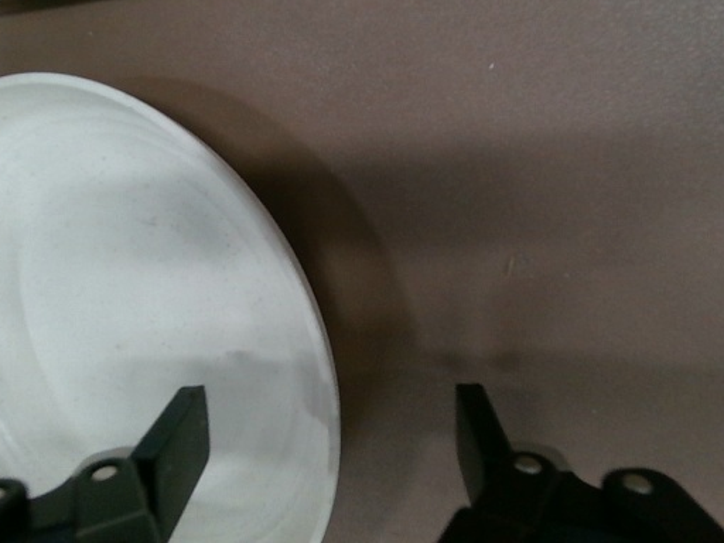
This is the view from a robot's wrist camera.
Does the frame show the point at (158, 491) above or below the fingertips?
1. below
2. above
1.
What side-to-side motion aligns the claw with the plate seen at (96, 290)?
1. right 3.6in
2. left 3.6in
2.
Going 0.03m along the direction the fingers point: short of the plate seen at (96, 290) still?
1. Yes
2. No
1.
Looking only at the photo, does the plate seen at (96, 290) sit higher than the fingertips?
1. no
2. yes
2.
